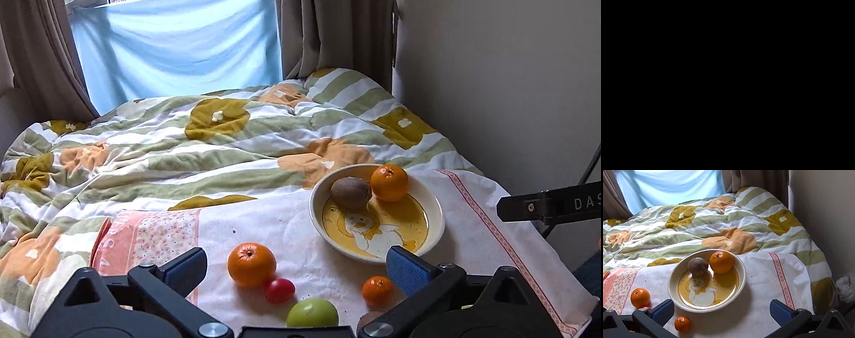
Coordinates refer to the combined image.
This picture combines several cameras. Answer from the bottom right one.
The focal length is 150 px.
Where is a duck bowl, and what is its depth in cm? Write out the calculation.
Location: (739, 264)
Edges: (668, 293), (745, 268)
Span in the image = √((745 − 668)² + (293 − 268)²) = 81 px
Actual span ≈ 19.2 cm
Depth = focal length × actual span / span in the image = 150 × 19.2 / 81 = 35.6 cm
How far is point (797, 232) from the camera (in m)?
0.661
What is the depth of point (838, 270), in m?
0.682
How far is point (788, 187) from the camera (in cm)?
114.7
